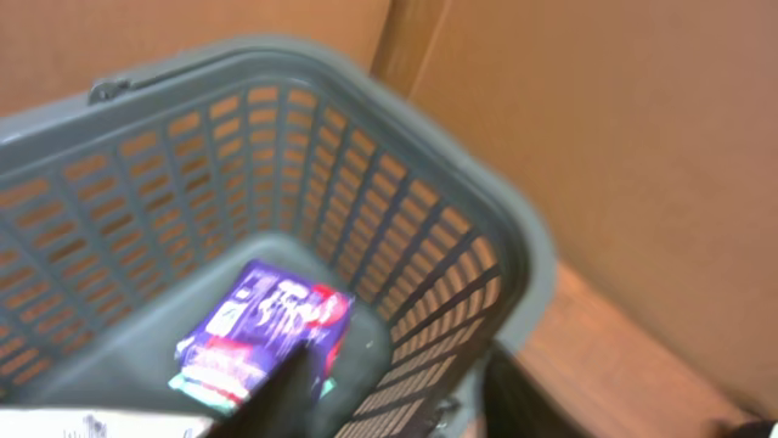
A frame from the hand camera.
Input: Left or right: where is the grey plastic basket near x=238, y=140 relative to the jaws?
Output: Left for the grey plastic basket near x=238, y=140.
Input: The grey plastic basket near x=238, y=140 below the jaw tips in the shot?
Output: No.
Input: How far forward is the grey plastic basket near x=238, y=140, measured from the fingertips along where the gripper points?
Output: Something like 0.284m.
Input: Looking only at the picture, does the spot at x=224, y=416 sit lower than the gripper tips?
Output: Yes.
